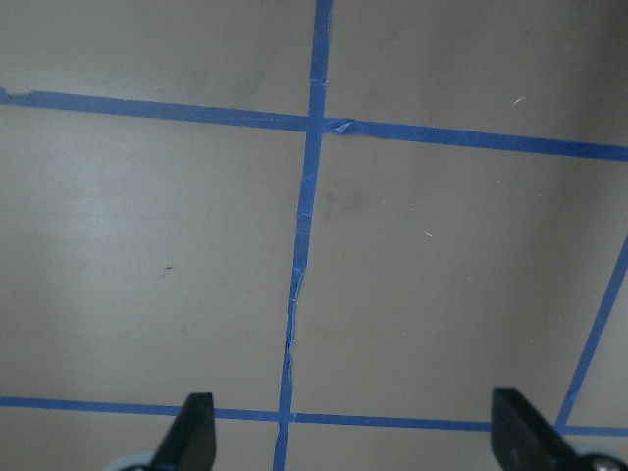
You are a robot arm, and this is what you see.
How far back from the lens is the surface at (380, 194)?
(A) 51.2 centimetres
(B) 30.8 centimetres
(B) 30.8 centimetres
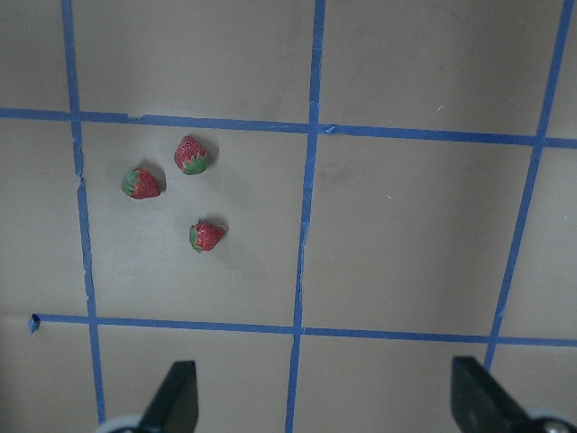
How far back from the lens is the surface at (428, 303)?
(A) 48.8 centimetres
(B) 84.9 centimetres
(A) 48.8 centimetres
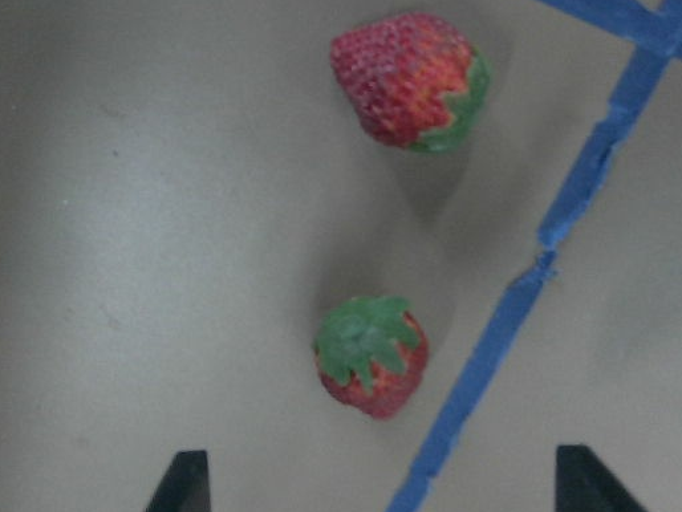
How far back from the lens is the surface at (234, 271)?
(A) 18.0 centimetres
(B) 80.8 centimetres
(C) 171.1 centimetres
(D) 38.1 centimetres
(A) 18.0 centimetres
